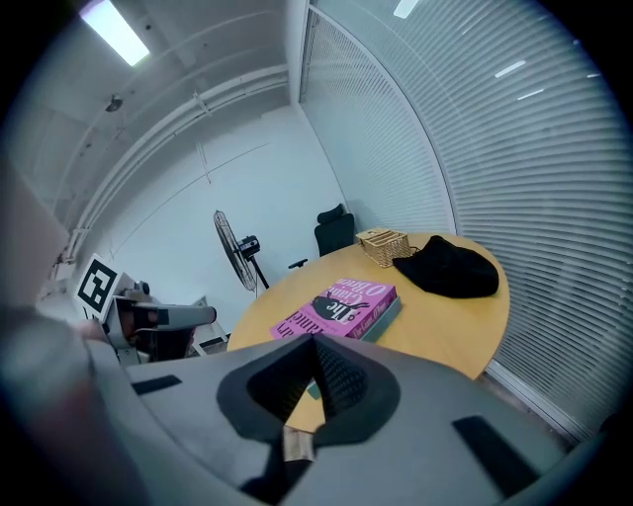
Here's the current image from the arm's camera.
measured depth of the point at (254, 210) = 1.604 m
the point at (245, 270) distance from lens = 1.198 m
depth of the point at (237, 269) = 1.172 m
